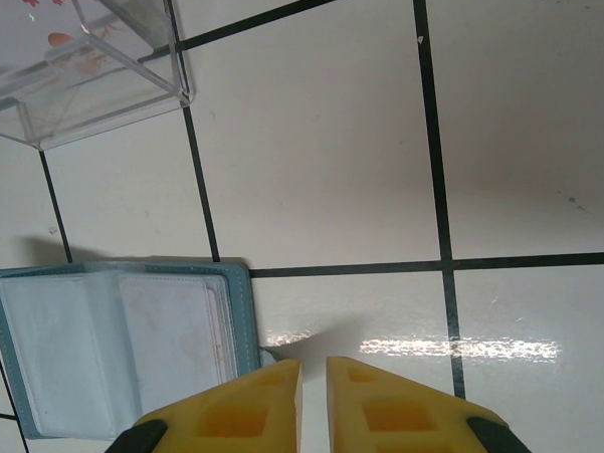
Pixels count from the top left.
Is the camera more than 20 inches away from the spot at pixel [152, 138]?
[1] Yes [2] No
2
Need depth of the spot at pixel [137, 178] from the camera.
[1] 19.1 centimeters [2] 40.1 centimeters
1
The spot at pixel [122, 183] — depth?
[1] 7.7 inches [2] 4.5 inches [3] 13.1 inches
1
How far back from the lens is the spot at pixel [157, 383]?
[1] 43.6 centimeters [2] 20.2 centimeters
2
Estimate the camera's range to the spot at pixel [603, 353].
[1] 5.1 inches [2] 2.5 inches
1
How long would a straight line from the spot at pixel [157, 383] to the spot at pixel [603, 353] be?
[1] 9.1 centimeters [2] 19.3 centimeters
2
